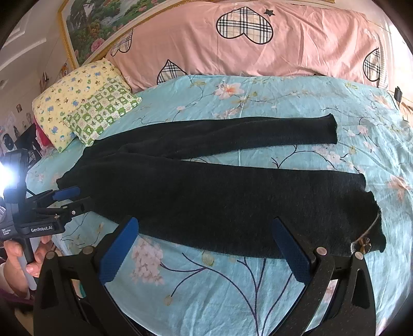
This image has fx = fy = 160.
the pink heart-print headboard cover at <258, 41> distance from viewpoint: 16.2 inches.
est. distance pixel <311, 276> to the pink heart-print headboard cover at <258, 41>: 25.4 inches.
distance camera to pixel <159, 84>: 25.4 inches.
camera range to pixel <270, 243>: 4.8 inches.
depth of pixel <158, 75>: 24.6 inches.
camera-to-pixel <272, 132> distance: 9.1 inches.
